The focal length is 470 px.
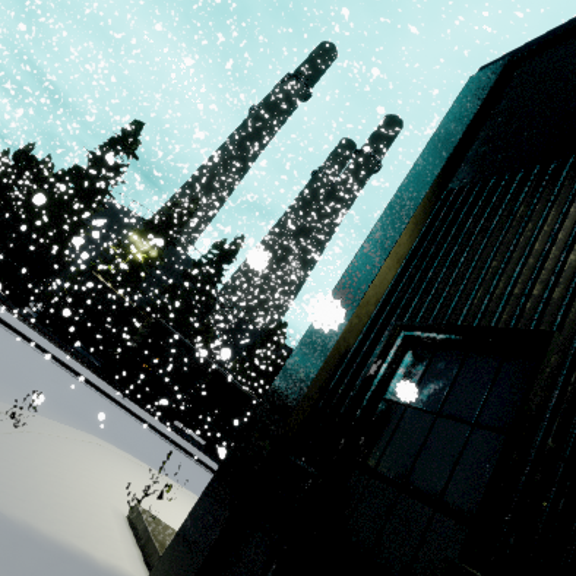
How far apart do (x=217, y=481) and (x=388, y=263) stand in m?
2.86

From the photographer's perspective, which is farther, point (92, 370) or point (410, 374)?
point (92, 370)

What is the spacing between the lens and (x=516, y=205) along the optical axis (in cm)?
454

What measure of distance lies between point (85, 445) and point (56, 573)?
5204mm

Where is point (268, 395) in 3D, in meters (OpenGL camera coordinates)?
(-0.24, -1.13, -5.24)

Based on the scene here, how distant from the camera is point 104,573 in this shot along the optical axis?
168 inches

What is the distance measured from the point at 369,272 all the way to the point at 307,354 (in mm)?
1142

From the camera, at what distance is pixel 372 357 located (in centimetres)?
467

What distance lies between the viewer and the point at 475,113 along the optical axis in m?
6.05

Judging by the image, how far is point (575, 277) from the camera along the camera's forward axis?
3539 mm

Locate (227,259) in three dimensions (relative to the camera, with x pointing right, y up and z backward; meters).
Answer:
(-5.83, 2.84, -43.54)

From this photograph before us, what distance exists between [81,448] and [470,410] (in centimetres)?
667

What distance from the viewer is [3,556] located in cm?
328

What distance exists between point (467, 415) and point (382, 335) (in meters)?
1.26

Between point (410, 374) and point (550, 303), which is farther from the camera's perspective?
point (410, 374)

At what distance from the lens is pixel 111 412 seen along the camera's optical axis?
18.9 m

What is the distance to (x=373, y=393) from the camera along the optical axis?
445cm

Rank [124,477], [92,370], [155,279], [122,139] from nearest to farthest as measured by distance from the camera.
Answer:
[124,477] → [92,370] → [122,139] → [155,279]

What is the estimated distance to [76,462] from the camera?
22.7 ft

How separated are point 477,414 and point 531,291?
1.01 meters

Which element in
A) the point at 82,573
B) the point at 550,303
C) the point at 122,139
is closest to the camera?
the point at 550,303

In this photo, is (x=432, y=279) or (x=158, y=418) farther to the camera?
(x=158, y=418)

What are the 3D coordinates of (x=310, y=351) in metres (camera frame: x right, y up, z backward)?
(0.22, -0.65, -5.18)
